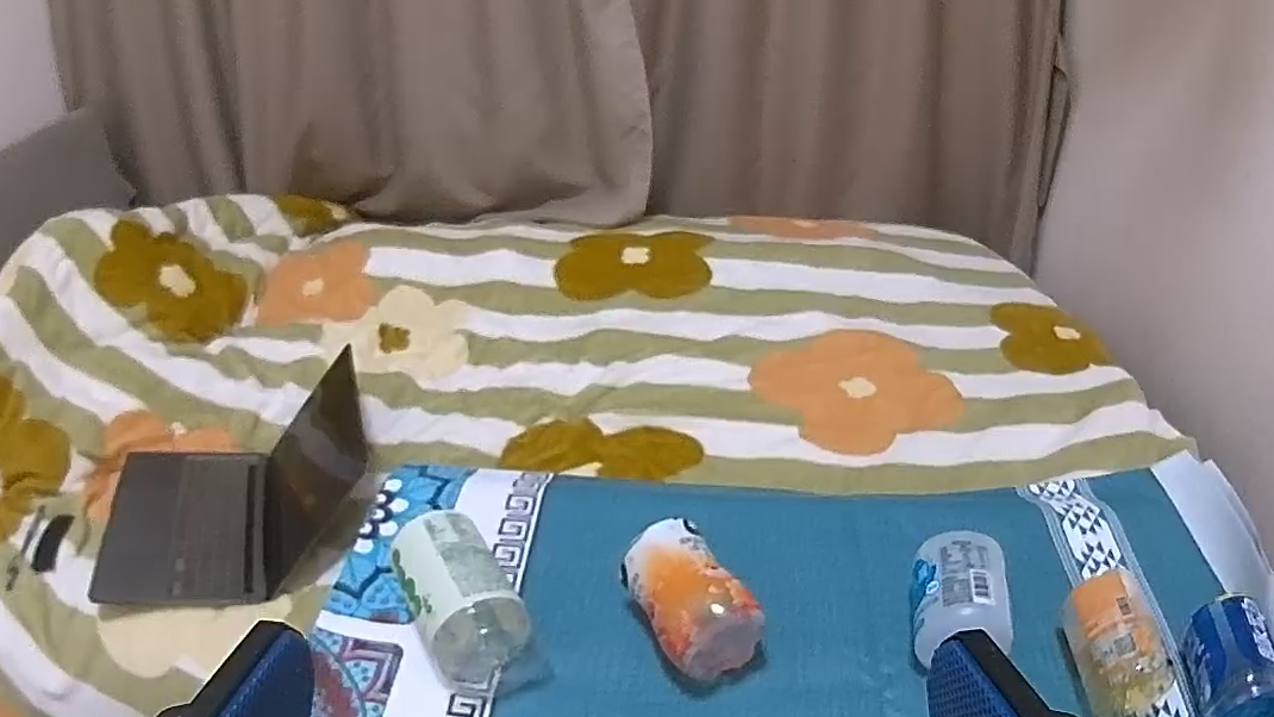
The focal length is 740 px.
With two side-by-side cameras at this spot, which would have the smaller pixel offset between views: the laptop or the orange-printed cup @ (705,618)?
the laptop

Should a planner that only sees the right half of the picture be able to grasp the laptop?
no

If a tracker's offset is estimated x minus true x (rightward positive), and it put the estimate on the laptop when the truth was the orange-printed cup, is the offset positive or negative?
negative

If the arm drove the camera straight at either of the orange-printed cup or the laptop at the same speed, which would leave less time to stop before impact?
the orange-printed cup

